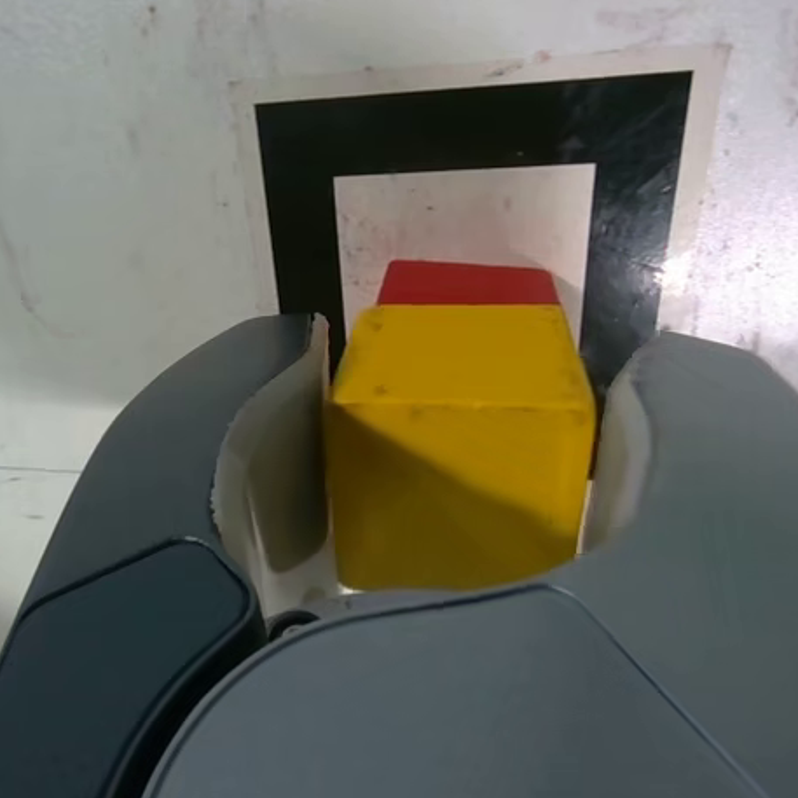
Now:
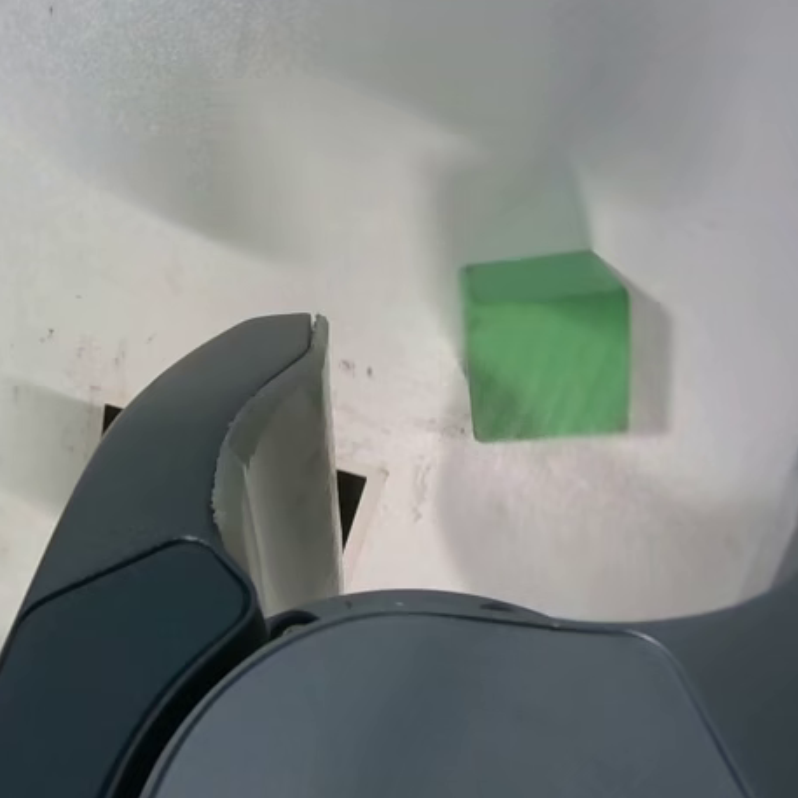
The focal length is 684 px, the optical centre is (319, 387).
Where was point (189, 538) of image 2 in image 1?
on the gripper
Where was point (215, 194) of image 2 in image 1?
out of view
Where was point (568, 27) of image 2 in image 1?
out of view
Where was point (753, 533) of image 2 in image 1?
out of view
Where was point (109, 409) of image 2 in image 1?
[263, 112]
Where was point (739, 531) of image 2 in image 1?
out of view
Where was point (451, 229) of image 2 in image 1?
out of view
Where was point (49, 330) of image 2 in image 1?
[152, 10]
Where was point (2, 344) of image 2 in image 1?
[96, 65]
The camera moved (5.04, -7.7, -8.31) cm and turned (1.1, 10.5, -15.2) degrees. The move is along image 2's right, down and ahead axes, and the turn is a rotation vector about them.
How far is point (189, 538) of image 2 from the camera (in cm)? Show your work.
Match in image 1: it moves with the camera, so can't triangulate
Depth by eye ≈ 7.4 cm
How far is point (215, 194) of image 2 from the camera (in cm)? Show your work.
Match in image 1: out of view, so can't triangulate
Depth by eye ≈ 20.9 cm
